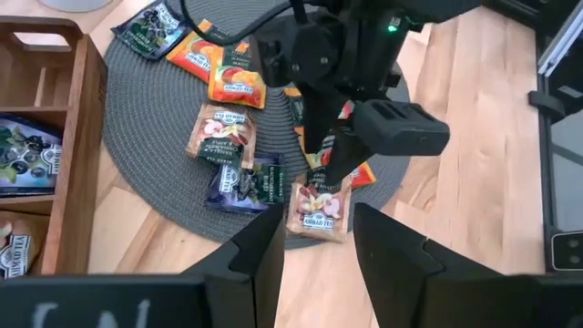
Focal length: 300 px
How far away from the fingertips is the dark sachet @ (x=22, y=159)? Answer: Estimated at 254 millimetres.
